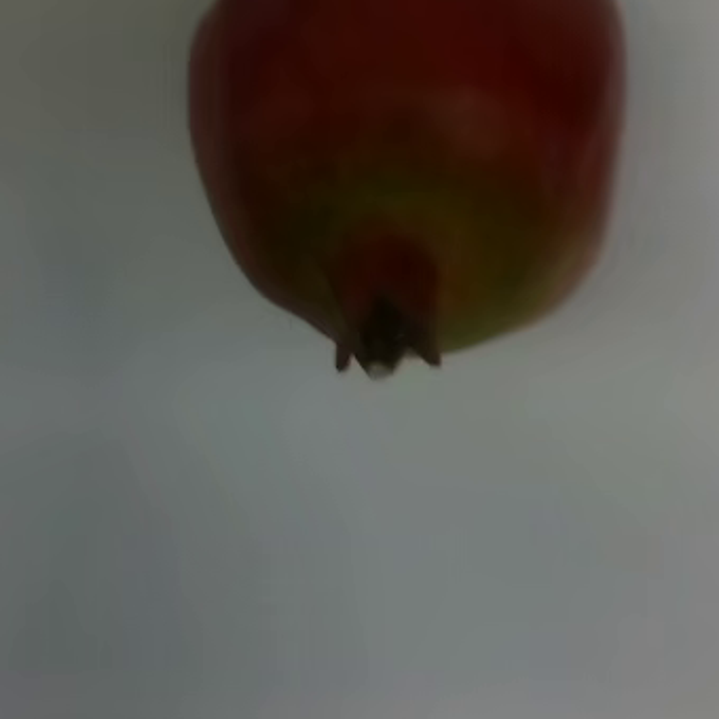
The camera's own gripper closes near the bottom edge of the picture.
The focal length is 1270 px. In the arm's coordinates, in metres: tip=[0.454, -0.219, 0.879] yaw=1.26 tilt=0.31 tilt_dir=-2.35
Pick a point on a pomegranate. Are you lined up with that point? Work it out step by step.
Pomegranate: pixel (466, 117)
Going straight down, the gripper lands at: (612, 349)
Error right in the image ≈ -0.013 m
Error up in the image ≈ 0.049 m
Image right, in the arm's axes = (cos(yaw), sin(yaw)) = (cos(1.26), sin(1.26)) = (0.306, 0.952)
Image up, in the arm's axes = (-sin(yaw), cos(yaw)) = (-0.952, 0.306)
Move = error right * image right + error up * image up = -0.013 * (0.306, 0.952) + 0.049 * (-0.952, 0.306) = (-0.051, 0.003) m
New position = tip + move = (0.454, -0.219) + (-0.051, 0.003) = (0.403, -0.216) m
Length of the move = sqrt((-0.051)^2 + 0.003^2) = 0.051 m
Lined up (within 0.02 m)? 0.051 >= 0.02, so no
